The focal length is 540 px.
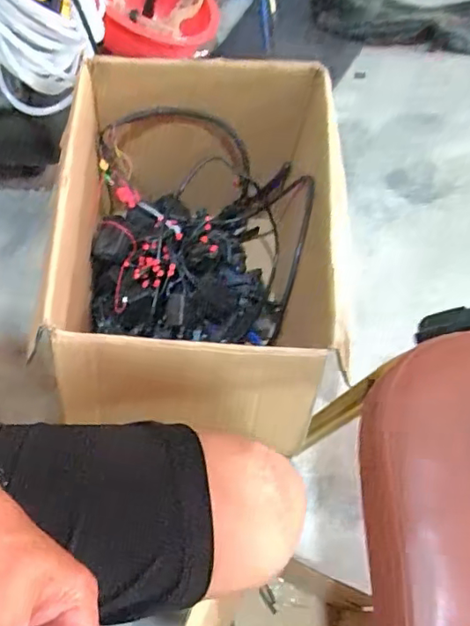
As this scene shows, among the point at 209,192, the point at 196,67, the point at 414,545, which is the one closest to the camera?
the point at 414,545

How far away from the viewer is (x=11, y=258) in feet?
2.965

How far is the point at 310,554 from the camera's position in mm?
712

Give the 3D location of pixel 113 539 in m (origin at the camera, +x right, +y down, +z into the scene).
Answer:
(-0.080, 0.147, 0.322)

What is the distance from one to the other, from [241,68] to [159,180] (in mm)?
224

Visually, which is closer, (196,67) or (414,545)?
(414,545)

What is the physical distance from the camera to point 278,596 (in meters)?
0.719

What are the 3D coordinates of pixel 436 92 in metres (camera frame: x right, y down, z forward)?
(0.350, -0.391, 1.188)

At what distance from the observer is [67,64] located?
742 mm

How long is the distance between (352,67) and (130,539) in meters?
1.076

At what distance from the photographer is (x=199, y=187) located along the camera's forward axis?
844 millimetres

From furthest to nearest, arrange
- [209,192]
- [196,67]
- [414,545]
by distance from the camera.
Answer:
[209,192] > [196,67] > [414,545]

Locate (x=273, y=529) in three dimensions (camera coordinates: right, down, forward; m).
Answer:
(0.020, 0.135, 0.324)

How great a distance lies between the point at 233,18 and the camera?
121.0 cm

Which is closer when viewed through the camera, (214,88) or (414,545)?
(414,545)

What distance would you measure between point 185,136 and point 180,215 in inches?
4.41

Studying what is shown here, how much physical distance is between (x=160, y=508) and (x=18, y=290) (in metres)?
0.675

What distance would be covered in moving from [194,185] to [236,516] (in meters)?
0.603

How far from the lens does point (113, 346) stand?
56.5 centimetres

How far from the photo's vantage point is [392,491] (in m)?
0.413

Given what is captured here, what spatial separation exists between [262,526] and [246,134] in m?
0.708

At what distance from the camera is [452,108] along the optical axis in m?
1.180
